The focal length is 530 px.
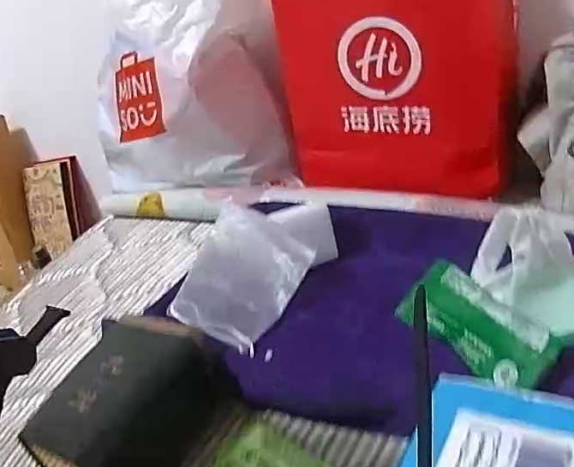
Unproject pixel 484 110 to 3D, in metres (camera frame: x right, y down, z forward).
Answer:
(0.178, -0.123, 0.467)

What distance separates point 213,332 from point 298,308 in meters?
0.071

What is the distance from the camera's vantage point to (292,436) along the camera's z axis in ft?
1.032

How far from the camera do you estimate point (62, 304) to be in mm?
531

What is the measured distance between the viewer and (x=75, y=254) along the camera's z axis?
24.73 inches

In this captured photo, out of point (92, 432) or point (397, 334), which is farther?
point (397, 334)

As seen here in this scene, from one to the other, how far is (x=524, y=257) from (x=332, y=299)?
0.157m

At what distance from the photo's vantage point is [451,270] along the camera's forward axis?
14.56 inches

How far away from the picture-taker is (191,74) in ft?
1.780

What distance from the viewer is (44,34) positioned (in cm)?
86.1

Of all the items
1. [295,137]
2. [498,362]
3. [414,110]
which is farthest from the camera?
[295,137]

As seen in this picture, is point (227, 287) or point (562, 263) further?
point (227, 287)

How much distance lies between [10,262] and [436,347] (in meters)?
1.022

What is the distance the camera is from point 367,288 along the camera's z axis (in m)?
0.425

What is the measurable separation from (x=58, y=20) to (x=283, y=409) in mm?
825

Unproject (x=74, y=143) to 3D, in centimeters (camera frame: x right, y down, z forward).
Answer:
(-41.3, -18.7, 95.4)

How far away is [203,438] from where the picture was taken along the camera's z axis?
1.078ft
